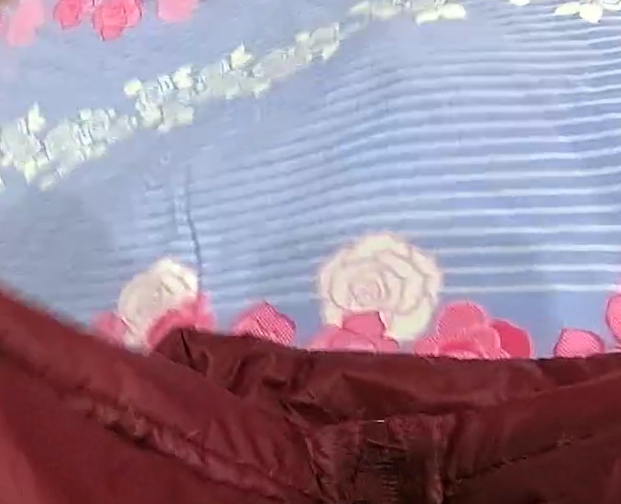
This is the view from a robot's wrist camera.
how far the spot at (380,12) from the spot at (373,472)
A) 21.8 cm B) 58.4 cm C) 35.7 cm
A) 21.8 cm
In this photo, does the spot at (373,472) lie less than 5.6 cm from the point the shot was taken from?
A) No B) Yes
A) No
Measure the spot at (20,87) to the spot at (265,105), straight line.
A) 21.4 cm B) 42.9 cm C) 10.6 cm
A) 21.4 cm
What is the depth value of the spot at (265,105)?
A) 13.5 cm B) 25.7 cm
B) 25.7 cm
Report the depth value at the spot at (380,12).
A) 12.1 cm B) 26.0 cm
B) 26.0 cm
